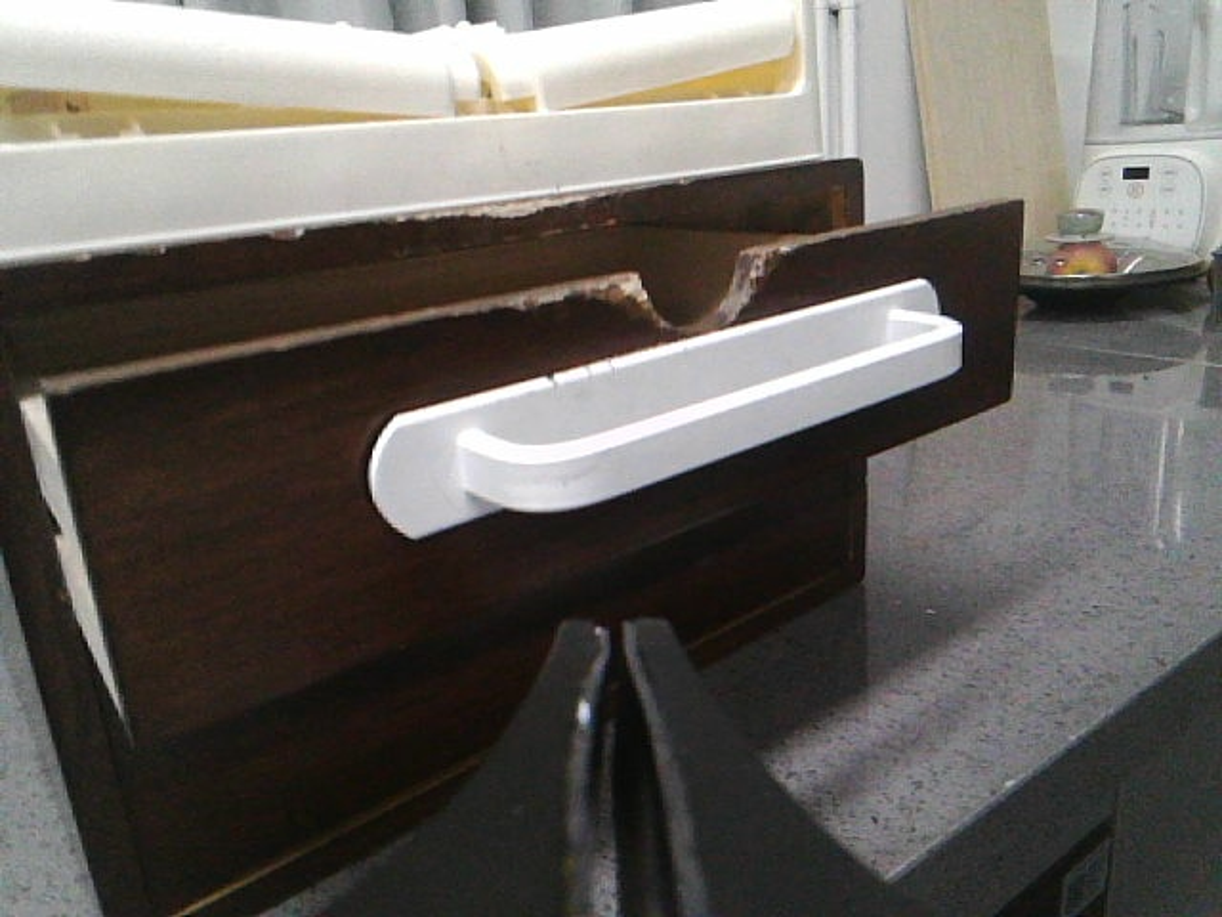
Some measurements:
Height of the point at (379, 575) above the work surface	13.0 centimeters
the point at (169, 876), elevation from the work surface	2.5 centimeters
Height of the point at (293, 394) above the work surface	17.7 centimeters
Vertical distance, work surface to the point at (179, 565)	14.7 centimeters
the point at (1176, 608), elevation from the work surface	0.0 centimeters
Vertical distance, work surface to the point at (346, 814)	1.7 centimeters
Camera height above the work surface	21.9 centimeters
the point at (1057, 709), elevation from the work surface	0.0 centimeters
